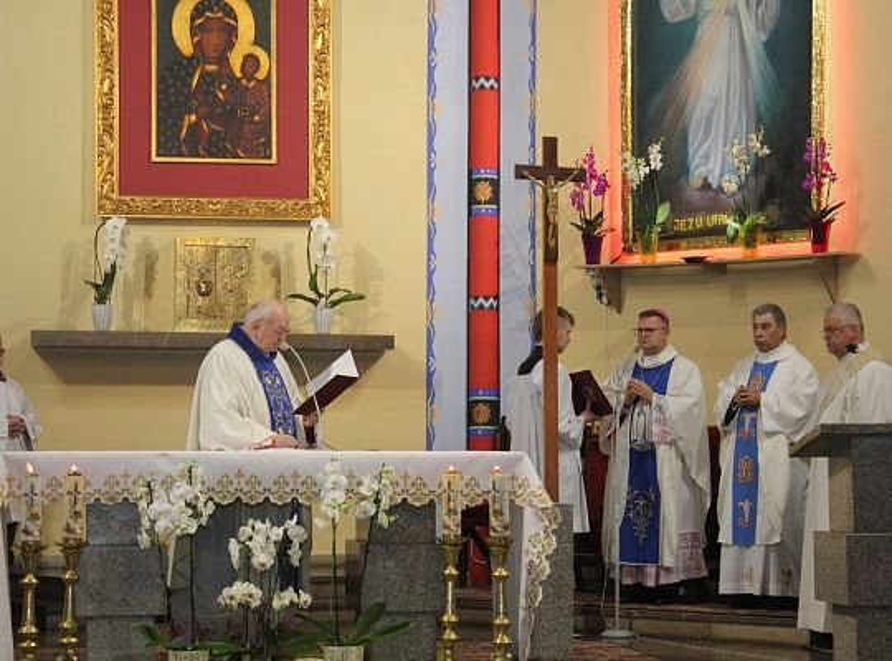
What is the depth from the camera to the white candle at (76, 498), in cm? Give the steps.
Edge pixels: (75, 465), (74, 540)
Physical size parallel to the image plane ~ 30.7 cm
Size in the image = sqrt((75 - 74)**2 + (540 - 465)**2) = 75 px
Focal length ~ 1700 px
Distance from the camera = focal length * physical size / size in the image = 1700 * 30.7 / 75 = 695.9 cm
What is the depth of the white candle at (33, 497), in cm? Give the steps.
Edge pixels: (33, 465), (30, 541)
Physical size parallel to the image plane ~ 31.6 cm
Size in the image = sqrt((33 - 30)**2 + (541 - 465)**2) = 76 px
Distance from the camera = focal length * physical size / size in the image = 1700 * 31.6 / 76 = 706.8 cm
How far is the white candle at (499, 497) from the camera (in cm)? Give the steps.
Edge pixels: (499, 467), (499, 537)
Physical size parallel to the image plane ~ 30.5 cm
Size in the image = 537 - 467 = 70 px
Distance from the camera = focal length * physical size / size in the image = 1700 * 30.5 / 70 = 740.7 cm
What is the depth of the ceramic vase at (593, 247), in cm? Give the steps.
Edge pixels: (592, 233), (592, 265)
Physical size parallel to the image plane ~ 19.7 cm
Size in the image = 265 - 233 = 32 px
Distance from the camera = focal length * physical size / size in the image = 1700 * 19.7 / 32 = 1046.6 cm
